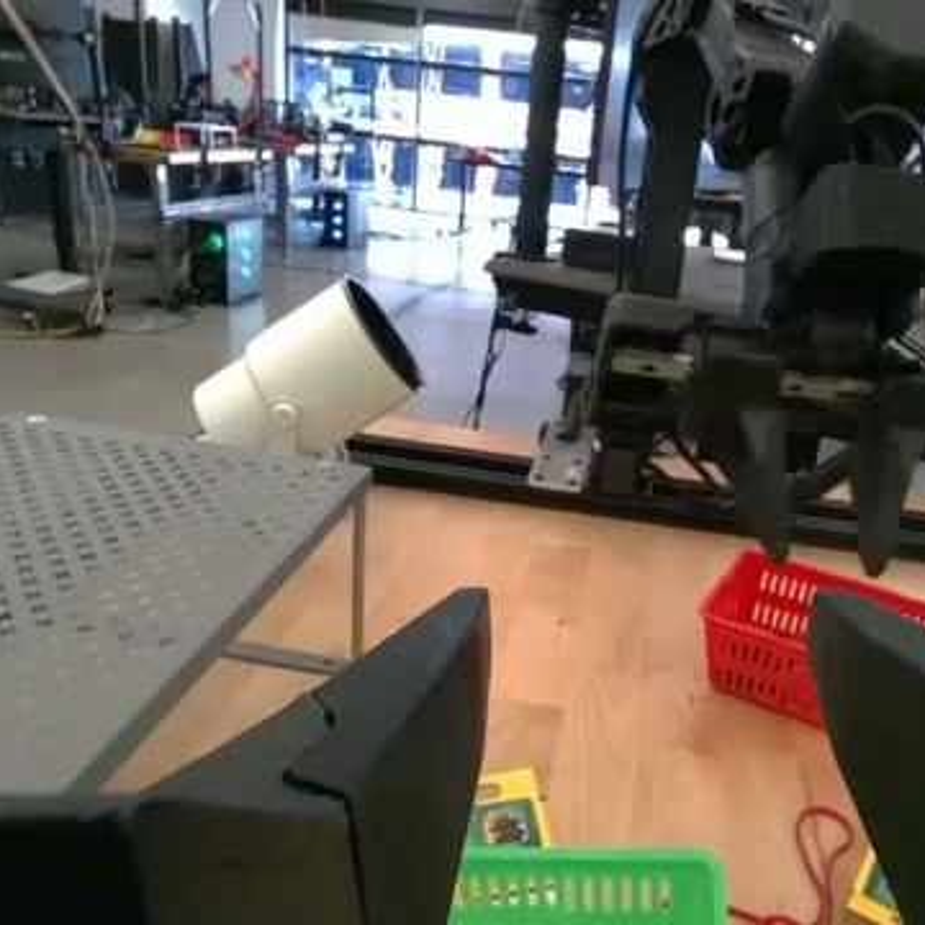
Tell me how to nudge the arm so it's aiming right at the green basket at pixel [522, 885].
0.031 metres to the left and 0.191 metres down

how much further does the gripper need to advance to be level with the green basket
0.137 metres

